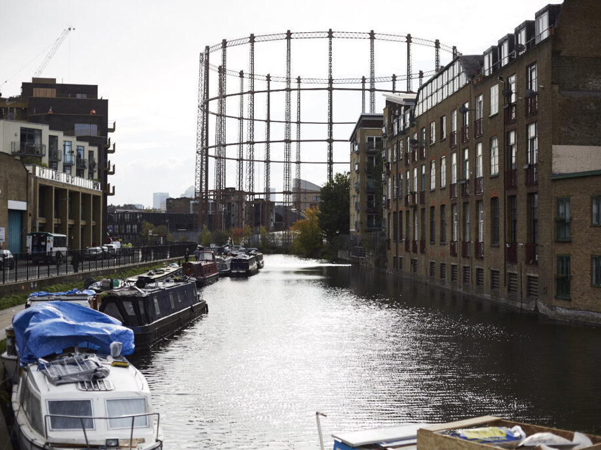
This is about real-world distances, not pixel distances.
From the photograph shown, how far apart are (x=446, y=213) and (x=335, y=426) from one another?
3615 centimetres

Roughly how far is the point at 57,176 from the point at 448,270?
41807mm

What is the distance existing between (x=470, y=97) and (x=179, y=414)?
33.9 m

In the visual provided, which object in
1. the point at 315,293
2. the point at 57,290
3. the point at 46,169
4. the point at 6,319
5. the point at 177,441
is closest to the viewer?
the point at 177,441

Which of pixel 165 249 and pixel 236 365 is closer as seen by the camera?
pixel 236 365

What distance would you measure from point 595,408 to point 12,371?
559 inches

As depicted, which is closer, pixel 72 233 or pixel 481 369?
pixel 481 369

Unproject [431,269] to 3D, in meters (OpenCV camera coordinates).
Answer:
(10.18, 3.43, 54.21)

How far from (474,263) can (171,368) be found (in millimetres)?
26870

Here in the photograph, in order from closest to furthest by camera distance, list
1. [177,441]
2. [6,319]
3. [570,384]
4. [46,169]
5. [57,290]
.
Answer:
[177,441] < [570,384] < [6,319] < [57,290] < [46,169]

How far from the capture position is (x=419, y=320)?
32459mm

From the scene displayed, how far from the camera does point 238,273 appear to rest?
67.5 metres

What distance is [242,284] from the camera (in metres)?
56.8

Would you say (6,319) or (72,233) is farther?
(72,233)

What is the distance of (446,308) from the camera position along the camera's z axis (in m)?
37.2

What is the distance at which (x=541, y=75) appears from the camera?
1335 inches

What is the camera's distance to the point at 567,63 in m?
33.4

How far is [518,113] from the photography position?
36.4m

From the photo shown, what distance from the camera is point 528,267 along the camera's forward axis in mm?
35127

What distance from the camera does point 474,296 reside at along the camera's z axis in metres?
43.2

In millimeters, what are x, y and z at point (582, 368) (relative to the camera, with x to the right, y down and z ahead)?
(8438, 4298, 20824)

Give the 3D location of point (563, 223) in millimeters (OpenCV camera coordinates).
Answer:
(11747, -59, 31186)

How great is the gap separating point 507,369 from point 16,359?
546 inches
